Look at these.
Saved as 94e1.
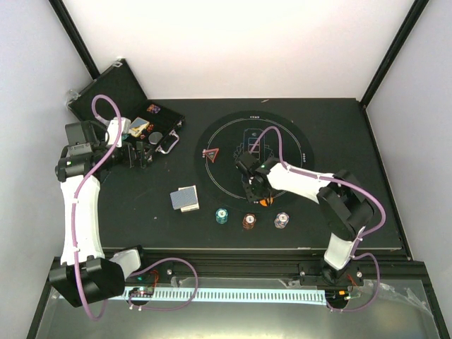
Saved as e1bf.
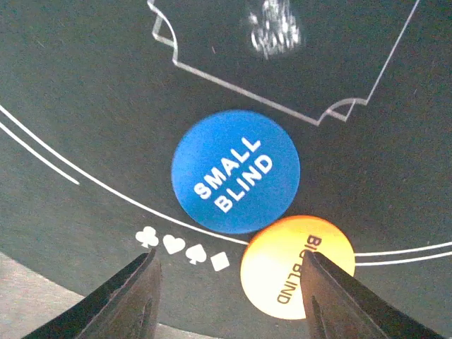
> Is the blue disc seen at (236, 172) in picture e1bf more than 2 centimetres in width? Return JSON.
{"result": true}
